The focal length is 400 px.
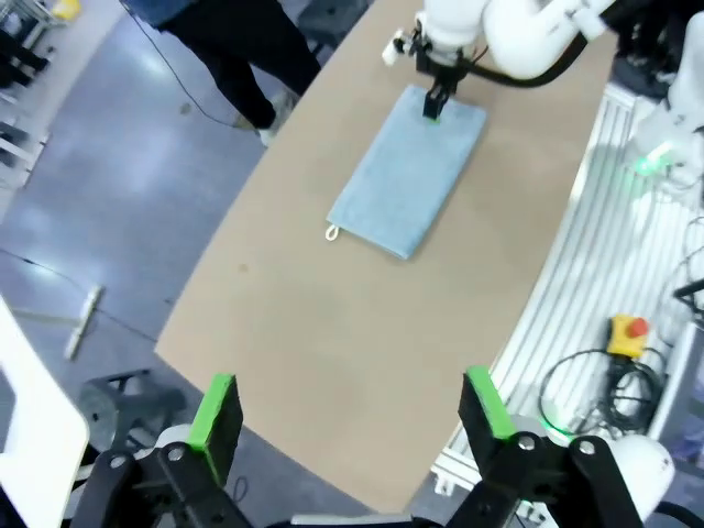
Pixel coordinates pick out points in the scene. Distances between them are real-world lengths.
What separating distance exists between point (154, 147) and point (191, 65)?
1.959 feet

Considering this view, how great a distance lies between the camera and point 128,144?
210.6 cm

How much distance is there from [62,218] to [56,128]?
0.902m

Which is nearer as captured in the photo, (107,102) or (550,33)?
(550,33)

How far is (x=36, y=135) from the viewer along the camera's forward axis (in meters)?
2.414

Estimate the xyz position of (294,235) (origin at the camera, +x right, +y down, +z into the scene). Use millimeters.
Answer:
(-111, -69, 766)

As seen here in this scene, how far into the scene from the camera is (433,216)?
0.715m

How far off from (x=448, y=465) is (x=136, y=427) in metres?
1.635

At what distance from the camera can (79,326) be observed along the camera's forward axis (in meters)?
1.851

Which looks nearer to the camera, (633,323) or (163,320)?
(633,323)

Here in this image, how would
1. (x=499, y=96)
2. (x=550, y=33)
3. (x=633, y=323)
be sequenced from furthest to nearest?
(x=499, y=96) → (x=633, y=323) → (x=550, y=33)

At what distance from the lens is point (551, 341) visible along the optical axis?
2.466 feet

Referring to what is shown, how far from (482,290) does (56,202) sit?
2.751 meters

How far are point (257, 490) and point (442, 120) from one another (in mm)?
1596

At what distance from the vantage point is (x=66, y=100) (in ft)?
7.941

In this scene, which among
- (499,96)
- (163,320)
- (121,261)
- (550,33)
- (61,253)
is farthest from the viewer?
(61,253)

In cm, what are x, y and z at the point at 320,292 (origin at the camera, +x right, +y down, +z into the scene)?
(-5.7, 3.7, 73.2)

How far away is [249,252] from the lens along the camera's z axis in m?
0.779

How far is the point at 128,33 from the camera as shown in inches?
94.81

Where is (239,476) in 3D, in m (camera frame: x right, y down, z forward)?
(-0.498, 0.909, 1.562)

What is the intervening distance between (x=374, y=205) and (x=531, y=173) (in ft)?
1.020

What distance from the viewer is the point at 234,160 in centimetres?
188.9

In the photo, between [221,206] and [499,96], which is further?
[221,206]
